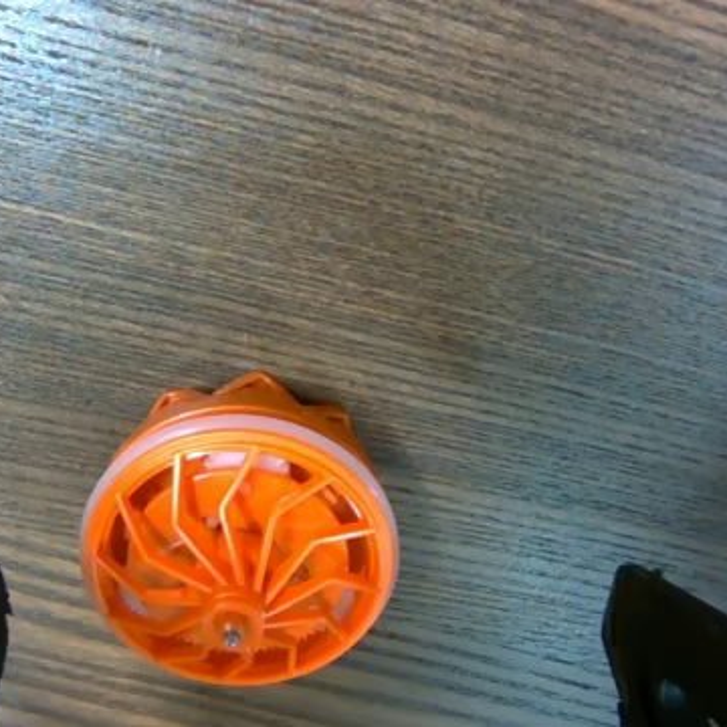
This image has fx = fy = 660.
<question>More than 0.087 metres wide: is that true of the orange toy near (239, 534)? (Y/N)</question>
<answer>N</answer>
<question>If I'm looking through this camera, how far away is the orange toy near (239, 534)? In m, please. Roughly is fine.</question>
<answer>Somewhere near 0.10 metres.</answer>
